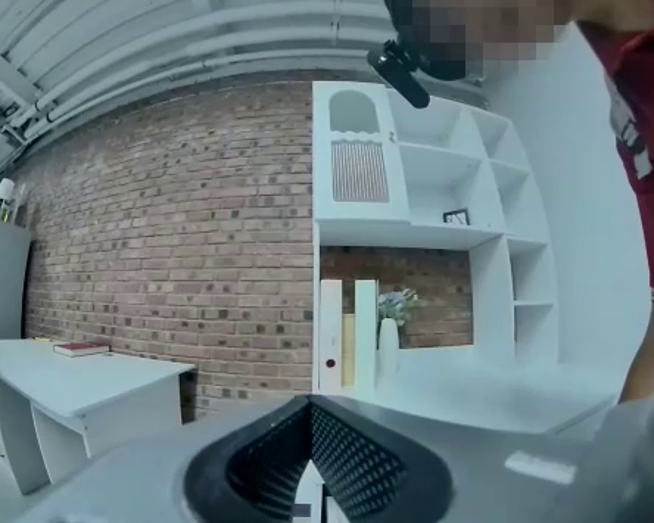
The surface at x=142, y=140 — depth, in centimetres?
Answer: 110.1 centimetres.
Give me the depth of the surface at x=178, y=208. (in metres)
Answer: 0.997 metres.
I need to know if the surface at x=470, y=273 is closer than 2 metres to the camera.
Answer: Yes.
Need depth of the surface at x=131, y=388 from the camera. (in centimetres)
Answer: 44.1 centimetres.
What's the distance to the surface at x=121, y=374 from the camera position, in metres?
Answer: 0.518 metres.
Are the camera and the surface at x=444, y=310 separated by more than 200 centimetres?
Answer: No.
